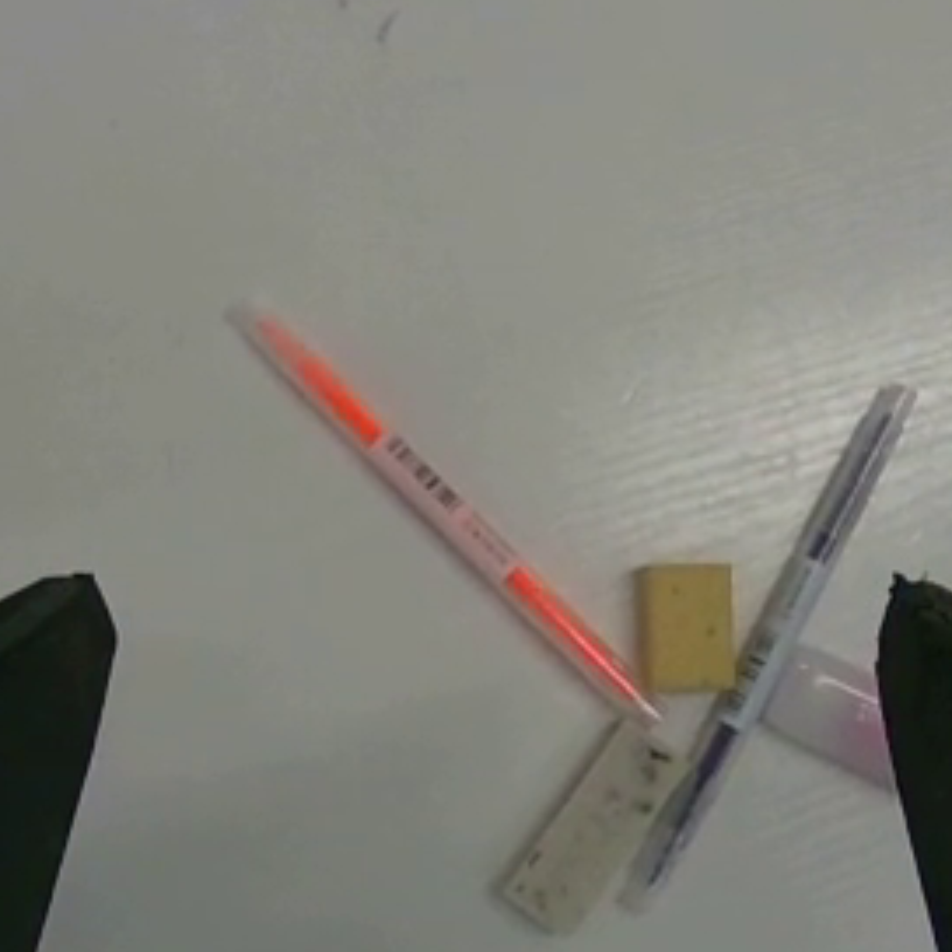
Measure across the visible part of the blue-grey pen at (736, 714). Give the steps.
Physical span: about 15.3 cm
Edges: (641, 905), (901, 385)
Apparent span = sqrt((901 - 641)^2 + (905 - 385)^2) = 581 px
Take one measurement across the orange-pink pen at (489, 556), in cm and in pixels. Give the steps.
Physical span: about 15.5 cm
Edges: (238, 305), (656, 723)
Apparent span = sqrt((656 - 238)^2 + (723 - 305)^2) = 591 px
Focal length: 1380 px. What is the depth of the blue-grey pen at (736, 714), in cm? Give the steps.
Depth = focal length * physical span / apparent span = 1380 * 15.3 / 581 = 36.3 cm
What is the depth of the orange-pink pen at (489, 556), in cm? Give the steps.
Depth = focal length * physical span / apparent span = 1380 * 15.5 / 591 = 36.2 cm
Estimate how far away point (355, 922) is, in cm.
34.7
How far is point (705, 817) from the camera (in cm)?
35.5
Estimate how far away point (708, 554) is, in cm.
36.3
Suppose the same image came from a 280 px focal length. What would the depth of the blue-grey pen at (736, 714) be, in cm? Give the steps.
Depth = focal length * physical span / apparent span = 280 * 15.3 / 581 = 7.4 cm
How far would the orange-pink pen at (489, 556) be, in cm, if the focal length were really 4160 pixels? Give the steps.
Depth = focal length * physical span / apparent span = 4160 * 15.5 / 591 = 109.1 cm
